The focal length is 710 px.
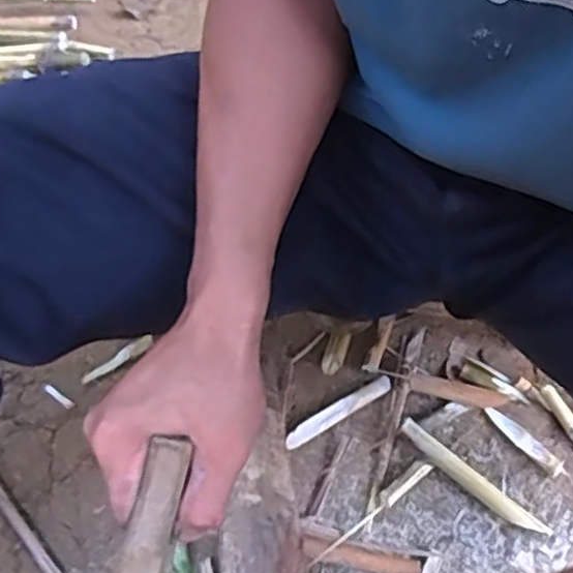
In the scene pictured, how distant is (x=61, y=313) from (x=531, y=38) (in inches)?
12.07

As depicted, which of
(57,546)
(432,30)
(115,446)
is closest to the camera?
(432,30)

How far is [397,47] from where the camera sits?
1.021 ft

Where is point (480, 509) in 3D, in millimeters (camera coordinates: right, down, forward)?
(160, 183, 580)

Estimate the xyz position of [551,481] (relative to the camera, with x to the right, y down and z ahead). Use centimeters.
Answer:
(22.4, 16.4, 58.8)

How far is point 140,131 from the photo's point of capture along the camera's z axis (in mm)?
430

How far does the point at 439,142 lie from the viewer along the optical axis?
0.36 m

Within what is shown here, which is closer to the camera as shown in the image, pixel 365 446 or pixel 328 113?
pixel 328 113

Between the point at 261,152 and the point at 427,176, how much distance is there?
0.10 m

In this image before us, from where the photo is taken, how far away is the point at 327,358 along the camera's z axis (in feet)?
2.16

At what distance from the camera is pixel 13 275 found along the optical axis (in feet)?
1.32

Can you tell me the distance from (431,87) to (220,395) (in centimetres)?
17.9

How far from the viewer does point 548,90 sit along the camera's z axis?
257 millimetres

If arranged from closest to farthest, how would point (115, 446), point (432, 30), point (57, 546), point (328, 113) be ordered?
point (432, 30) < point (115, 446) < point (328, 113) < point (57, 546)

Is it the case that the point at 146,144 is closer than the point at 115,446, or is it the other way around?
the point at 115,446

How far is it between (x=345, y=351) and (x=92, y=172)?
320mm

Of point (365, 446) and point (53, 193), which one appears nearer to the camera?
point (53, 193)

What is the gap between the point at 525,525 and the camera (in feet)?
1.87

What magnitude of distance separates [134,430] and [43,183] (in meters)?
0.15

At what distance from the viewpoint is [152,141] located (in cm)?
43.4

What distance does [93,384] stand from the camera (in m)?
0.66

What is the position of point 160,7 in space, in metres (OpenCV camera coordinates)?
(-0.165, -0.369, 0.941)

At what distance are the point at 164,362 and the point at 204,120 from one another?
135 millimetres
